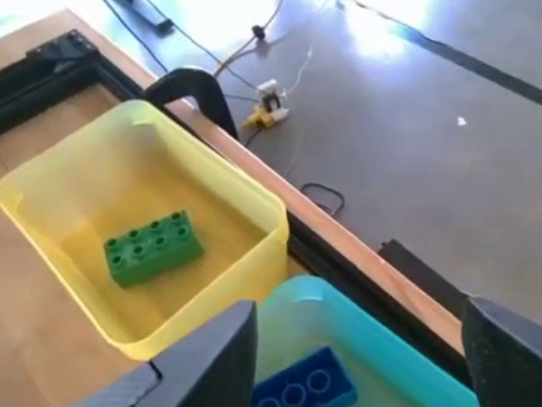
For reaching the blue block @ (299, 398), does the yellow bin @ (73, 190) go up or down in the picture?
Down
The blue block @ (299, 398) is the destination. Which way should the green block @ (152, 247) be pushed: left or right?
Right
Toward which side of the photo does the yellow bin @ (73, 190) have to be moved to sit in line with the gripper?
Right
